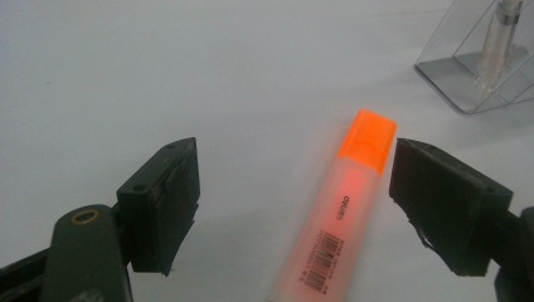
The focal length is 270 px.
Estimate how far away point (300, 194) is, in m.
0.14
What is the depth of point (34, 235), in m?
0.12
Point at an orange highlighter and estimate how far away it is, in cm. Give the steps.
Location: (316, 276)
Endpoints: (314, 203), (364, 225)
Apparent size = sqrt((364 - 314)^2 + (225 - 203)^2) = 55 px
Real size ≈ 2.3 cm
Distance from the camera = focal length * real size / apparent size = 270 * 2.3 / 55 = 11.3 cm
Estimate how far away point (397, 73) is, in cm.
20.9
